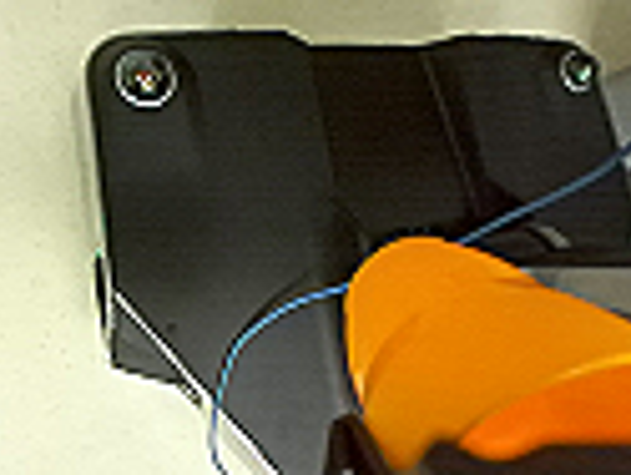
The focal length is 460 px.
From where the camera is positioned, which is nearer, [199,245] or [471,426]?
[471,426]

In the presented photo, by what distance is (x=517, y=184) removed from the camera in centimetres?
54.7

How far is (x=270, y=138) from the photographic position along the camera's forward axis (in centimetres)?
44.5

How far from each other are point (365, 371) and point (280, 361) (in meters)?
0.236

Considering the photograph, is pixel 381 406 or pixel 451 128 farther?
pixel 451 128

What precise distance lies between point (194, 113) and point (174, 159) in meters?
0.049

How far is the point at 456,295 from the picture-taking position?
0.180m

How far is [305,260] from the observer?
429 millimetres

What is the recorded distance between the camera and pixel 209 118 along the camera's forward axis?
430 mm

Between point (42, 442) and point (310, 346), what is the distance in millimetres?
465

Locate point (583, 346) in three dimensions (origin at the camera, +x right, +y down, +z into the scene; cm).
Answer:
(7.5, 3.0, 13.2)

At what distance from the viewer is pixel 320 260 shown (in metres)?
0.431

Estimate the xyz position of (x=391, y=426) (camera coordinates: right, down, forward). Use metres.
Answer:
(0.022, 0.056, 0.137)

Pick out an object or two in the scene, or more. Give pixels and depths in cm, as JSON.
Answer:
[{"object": "orange bowl", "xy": [502, 356], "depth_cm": 13.7}]

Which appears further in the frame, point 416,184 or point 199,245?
point 416,184

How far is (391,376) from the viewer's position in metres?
0.154

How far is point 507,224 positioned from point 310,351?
26.4cm

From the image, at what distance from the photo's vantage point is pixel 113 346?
42.4 centimetres
